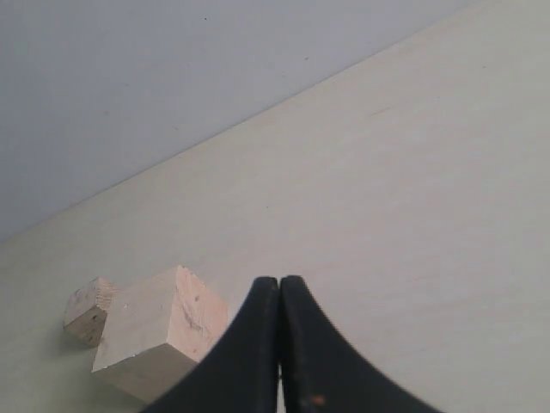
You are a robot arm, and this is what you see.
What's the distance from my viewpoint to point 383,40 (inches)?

23.4in.

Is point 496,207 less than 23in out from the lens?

Yep.

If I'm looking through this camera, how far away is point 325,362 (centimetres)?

7.5cm.

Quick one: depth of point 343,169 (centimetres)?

47.7cm.

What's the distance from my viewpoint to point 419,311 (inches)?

12.6in.

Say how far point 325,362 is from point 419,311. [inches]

10.7in.

